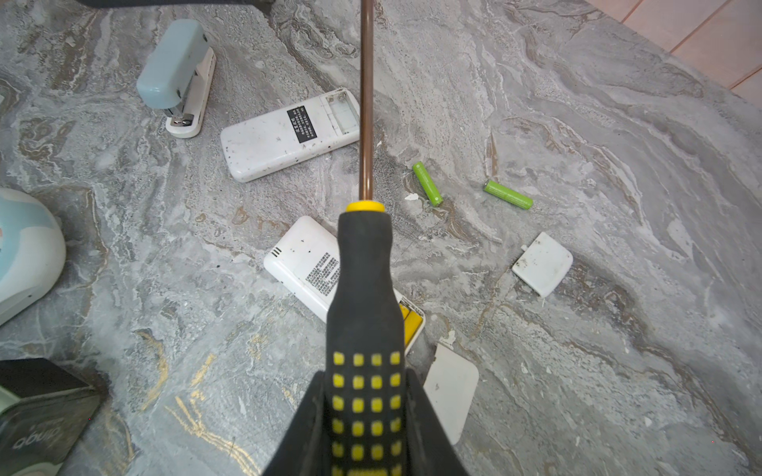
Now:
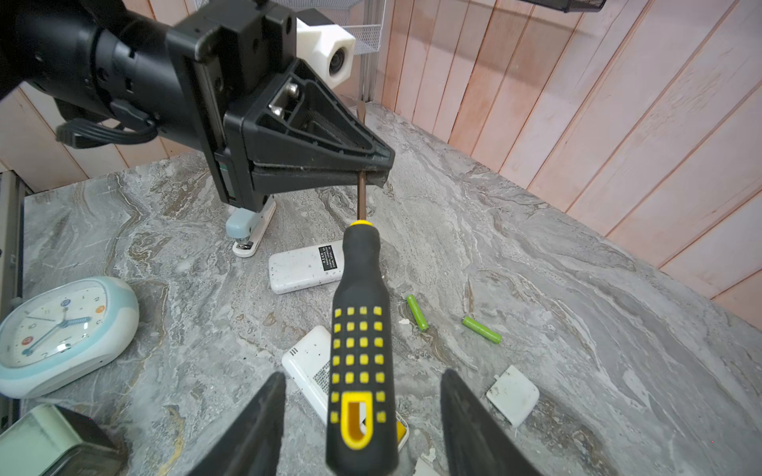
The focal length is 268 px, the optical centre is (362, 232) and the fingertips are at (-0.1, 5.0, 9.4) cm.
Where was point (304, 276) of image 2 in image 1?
[273, 154]
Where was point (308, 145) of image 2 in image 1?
out of view
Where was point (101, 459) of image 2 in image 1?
[63, 404]
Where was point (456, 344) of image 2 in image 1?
[476, 216]
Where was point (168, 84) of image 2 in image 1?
out of view
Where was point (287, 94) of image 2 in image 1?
out of view
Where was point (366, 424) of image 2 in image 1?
out of view
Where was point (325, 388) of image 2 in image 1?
[322, 290]
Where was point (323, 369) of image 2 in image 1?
[317, 268]
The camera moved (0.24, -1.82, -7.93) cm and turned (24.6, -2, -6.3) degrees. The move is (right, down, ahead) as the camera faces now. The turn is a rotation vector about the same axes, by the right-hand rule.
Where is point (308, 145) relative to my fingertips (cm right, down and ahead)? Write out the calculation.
Same point in image 1: out of view, so can't triangulate
Estimated depth ≈ 14.0 cm
Right of the camera ≈ -2.8 cm
Down from the camera ≈ -4.3 cm
Offset = (right, down, depth) − fingertips = (-2.8, -4.3, 14.0) − (-0.1, 5.0, 9.4) = (-2.7, -9.3, 4.6) cm
Between the fingers? no
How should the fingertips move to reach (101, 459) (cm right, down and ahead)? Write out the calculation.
Same point in image 1: (63, 404)
Lens distortion: small
Without the rotation = (63, 404) rotated by (-24.6, 2, 6.3) degrees = (-82, 568)
Shift in x = -82 − 101 = -183 px
Pixels from centre = -82 − 362 = -444 px
Depth = (focal length × move right − pixels from centre × move ahead) ÷ shift = (268 × 0.24 − (-444) × (-7.93)) ÷ (-183) = (64.32 − 3520.92) ÷ (-183) = -3456.6 ÷ (-183) = 18.9 cm
Right of the camera ≈ -18.4 cm
Down from the camera ≈ 15.1 cm
Offset = (right, down, depth) − fingertips = (-18.4, 15.1, 18.9) − (-0.1, 5.0, 9.4) = (-18.3, 10.1, 9.5) cm
Between the fingers? no
